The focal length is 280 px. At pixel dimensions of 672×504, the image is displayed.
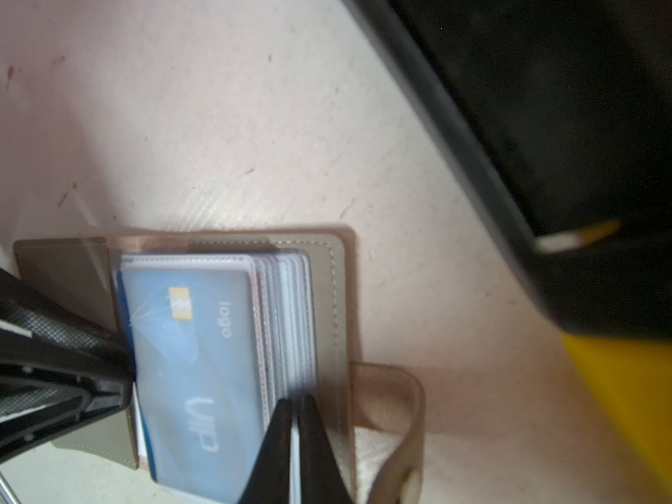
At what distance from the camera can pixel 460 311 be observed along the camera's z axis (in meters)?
0.086

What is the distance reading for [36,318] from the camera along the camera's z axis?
0.089 metres

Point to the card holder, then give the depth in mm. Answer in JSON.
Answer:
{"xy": [326, 283], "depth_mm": 90}

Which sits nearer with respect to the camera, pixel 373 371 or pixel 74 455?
pixel 373 371

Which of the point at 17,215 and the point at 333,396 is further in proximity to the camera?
the point at 17,215

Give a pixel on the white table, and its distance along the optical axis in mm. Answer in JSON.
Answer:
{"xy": [213, 130], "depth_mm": 87}

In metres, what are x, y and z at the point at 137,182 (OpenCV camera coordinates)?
(-0.076, -0.025, 0.098)

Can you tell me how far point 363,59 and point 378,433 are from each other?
0.355 ft

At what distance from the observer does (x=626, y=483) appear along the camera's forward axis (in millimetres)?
86

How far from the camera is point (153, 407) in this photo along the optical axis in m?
0.108

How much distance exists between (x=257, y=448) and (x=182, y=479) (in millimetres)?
43

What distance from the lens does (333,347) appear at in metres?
0.093

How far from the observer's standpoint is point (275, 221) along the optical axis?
0.091m

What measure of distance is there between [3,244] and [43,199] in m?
0.046

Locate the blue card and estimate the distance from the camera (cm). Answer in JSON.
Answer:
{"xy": [192, 349], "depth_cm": 9.9}

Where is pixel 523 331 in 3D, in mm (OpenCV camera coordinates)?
(49, 20, 83)

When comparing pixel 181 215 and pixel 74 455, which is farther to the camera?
pixel 74 455

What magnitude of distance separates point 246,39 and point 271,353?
3.64 inches

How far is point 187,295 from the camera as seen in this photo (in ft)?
0.309

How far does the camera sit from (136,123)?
93 millimetres
